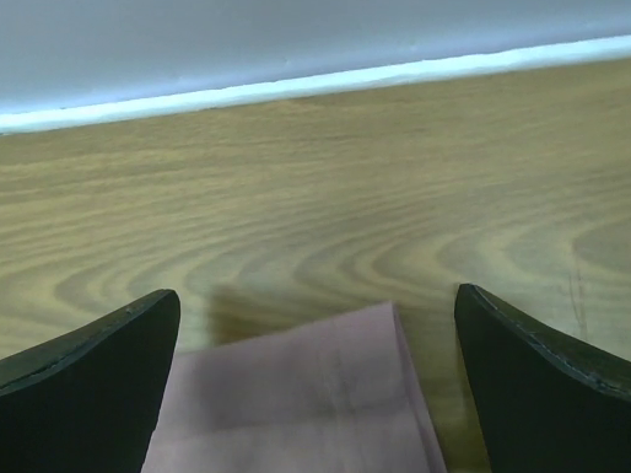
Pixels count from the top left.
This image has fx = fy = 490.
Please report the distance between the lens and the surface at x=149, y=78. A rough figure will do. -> 17 centimeters from the camera.
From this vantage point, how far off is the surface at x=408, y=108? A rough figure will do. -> 17 centimeters, roughly.
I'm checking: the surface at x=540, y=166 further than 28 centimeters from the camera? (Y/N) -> N
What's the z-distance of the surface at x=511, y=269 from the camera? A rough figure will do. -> Its depth is about 15 centimeters.
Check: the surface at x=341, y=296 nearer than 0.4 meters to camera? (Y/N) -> Y
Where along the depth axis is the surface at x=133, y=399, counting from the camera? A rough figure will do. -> Roughly 12 centimeters from the viewpoint.
